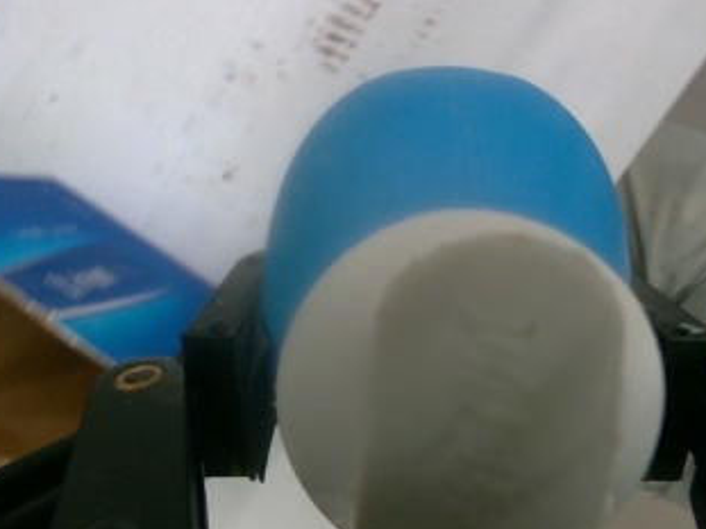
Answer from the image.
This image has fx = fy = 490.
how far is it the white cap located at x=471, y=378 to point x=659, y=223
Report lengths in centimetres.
52.7 centimeters.

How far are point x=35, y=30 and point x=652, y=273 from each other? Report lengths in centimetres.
62.3 centimeters.

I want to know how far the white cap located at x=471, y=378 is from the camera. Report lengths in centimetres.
5.5 centimeters.

